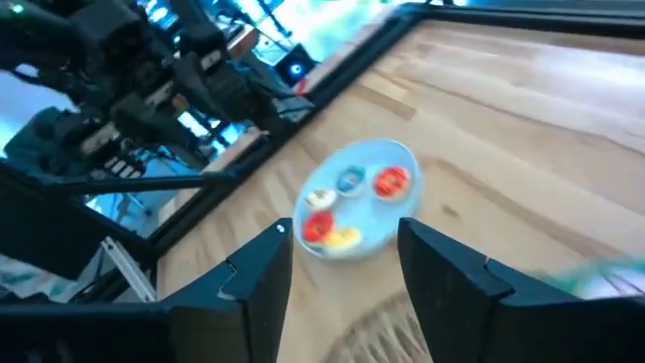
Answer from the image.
How far does the arm still need to advance before the fingertips are even with the light-blue plate seen at (358, 197), in centimetres? Tell me briefly.
I'd say 31.3 cm.
sideways move needed to align with the light-blue plate seen at (358, 197), in centimetres? Tell me briefly.
Roughly 4.1 cm to the right.
